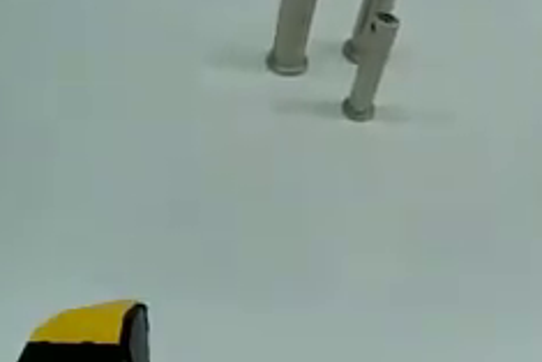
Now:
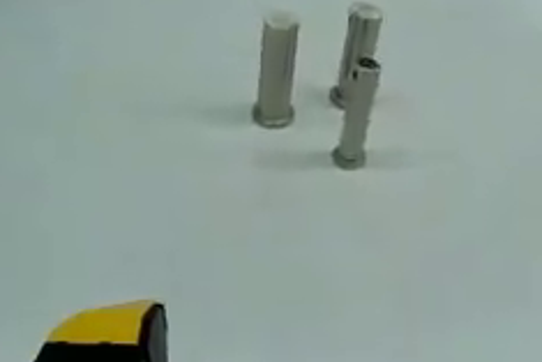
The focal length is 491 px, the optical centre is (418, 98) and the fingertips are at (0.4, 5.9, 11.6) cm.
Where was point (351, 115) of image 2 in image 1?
[365, 68]
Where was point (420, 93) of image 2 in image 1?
[433, 53]
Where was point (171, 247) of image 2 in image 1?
[178, 188]
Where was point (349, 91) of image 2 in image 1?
[364, 44]
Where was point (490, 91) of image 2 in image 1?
[500, 59]
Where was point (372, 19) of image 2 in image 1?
out of view
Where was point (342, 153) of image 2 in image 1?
[352, 105]
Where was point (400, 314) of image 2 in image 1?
[401, 268]
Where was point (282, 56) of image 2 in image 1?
[301, 5]
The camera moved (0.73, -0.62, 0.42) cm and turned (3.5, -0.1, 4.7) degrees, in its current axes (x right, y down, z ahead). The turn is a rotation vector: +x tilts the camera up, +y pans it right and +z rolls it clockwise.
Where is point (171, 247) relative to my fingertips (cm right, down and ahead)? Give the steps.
Match in image 1: (178, 188)
Lens distortion: too large to triangulate
Estimated depth: about 19.5 cm
Right of the camera: about -11.2 cm
Down from the camera: about 6.8 cm
Offset = (right, down, depth) - fingertips = (-11.2, 6.8, 19.5) - (0.4, 5.9, 11.6) = (-11.6, 0.9, 7.9) cm
Between the fingers? no
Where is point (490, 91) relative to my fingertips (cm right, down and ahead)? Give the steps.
Match in image 1: (500, 59)
Lens distortion: small
Corrected for the turn = (500, 59) rotated by (-3.5, 0.1, -4.7) degrees = (498, 82)
Shift in y = 82 - 91 = -9 px, too small to triangulate
Estimated depth: about 37.1 cm
Right of the camera = (x - centre x) * depth / focal length = (490 - 418) * 37.1 / 491 = 5.4 cm
Down from the camera = (y - centre y) * depth / focal length = (91 - 98) * 37.1 / 491 = -0.5 cm
Offset = (right, down, depth) - fingertips = (5.4, -0.5, 37.1) - (0.4, 5.9, 11.6) = (5.0, -6.4, 25.5) cm
Between the fingers? no
